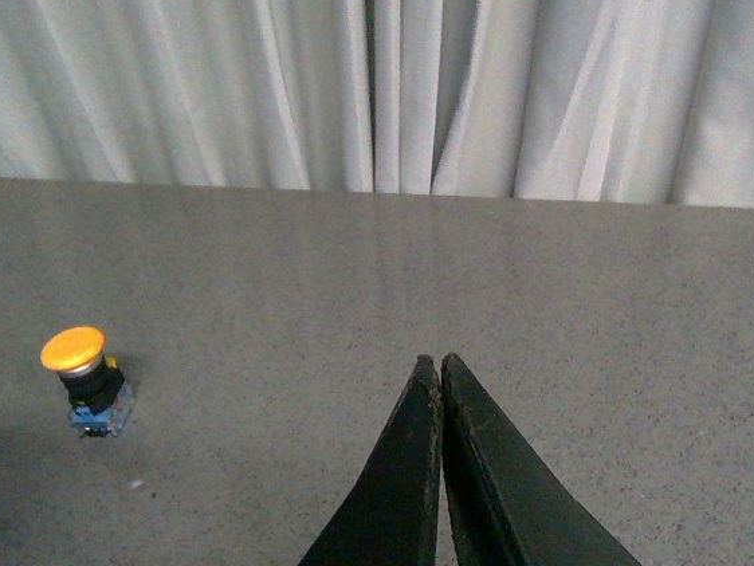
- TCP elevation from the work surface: 22.7 centimetres
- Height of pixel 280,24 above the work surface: 20.5 centimetres
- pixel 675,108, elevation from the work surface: 11.7 centimetres
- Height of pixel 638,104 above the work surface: 12.3 centimetres
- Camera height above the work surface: 29.9 centimetres
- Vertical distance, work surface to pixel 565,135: 9.5 centimetres
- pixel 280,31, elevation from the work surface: 19.8 centimetres
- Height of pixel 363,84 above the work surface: 14.1 centimetres
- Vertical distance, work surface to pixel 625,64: 16.9 centimetres
